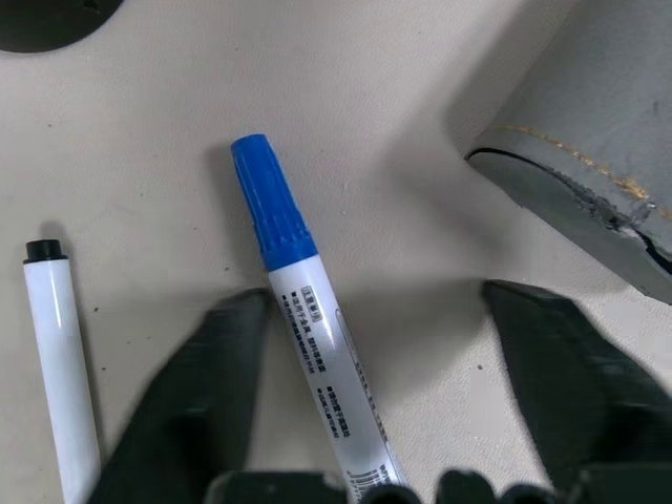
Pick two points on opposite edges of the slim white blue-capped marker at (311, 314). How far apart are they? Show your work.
True span ≈ 1.3 cm
Edge pixels: (288, 324), (338, 305)
Span in the image = √((338 - 288)² + (324 - 305)²) = 53 px
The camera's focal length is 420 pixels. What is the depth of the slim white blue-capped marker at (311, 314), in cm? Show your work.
Depth = focal length · true span / span in the image = 420 · 1.3 / 53 = 10.3 cm
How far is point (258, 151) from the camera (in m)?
0.103
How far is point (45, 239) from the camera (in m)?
0.106
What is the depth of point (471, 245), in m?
0.108
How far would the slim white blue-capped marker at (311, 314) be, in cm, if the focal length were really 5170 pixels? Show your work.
Depth = focal length · true span / span in the image = 5170 · 1.3 / 53 = 126.8 cm
